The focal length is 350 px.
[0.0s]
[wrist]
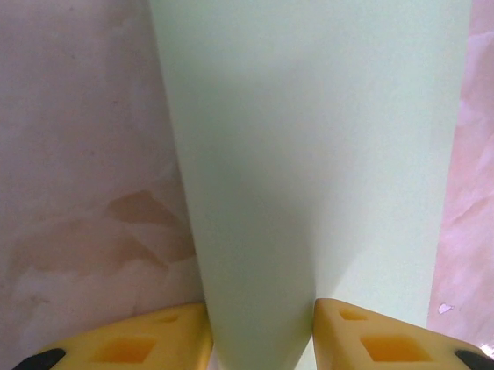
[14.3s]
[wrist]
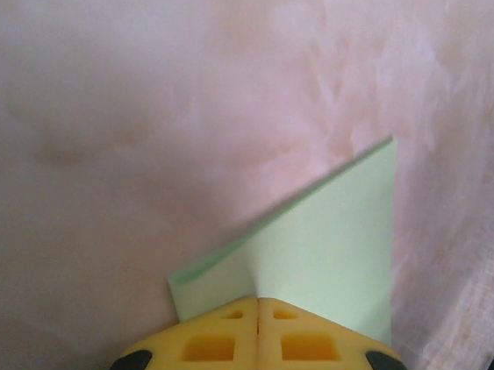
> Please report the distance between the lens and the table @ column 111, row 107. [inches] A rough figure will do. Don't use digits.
two inches
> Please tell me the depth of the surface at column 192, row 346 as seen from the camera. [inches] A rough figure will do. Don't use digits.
three inches
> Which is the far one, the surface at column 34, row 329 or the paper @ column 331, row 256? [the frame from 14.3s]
the paper @ column 331, row 256
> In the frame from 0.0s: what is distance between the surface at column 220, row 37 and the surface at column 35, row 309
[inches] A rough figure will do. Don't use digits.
three inches
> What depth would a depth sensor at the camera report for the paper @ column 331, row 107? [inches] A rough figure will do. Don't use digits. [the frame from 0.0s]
three inches
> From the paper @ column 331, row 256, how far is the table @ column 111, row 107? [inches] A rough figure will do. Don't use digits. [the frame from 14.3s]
three inches
